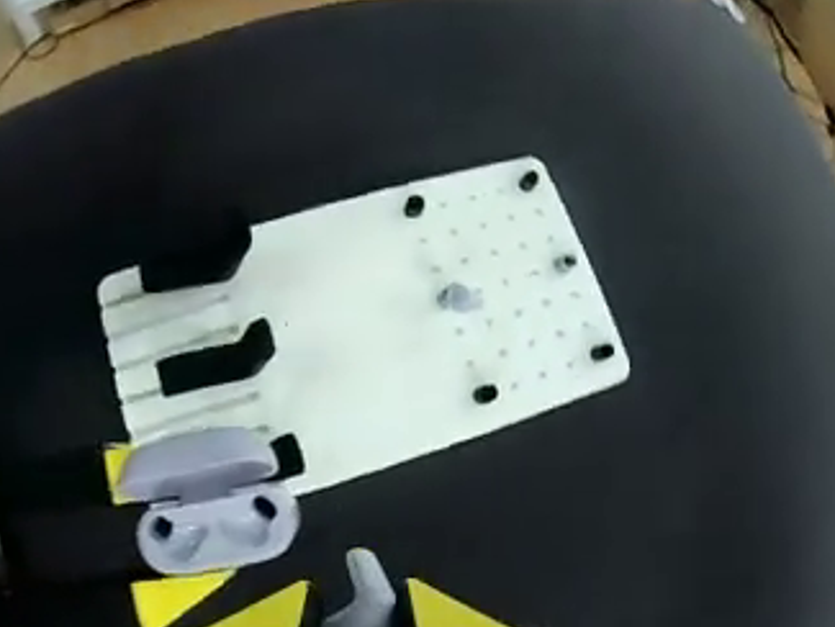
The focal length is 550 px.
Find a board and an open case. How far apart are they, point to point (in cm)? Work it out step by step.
Board: at (435, 373), depth ≈ 30.5 cm
Open case: at (209, 515), depth ≈ 15.5 cm
Gap across the image ≈ 9.6 cm
Depth gap = 30.5 − 15.5 = 15.0 cm
Total distance = √(gap across the image² + depth gap²) = √(9.6² + 15.0²) = 17.8 cm
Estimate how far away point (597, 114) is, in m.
0.350
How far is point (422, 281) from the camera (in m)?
0.312
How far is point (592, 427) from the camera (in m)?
0.312
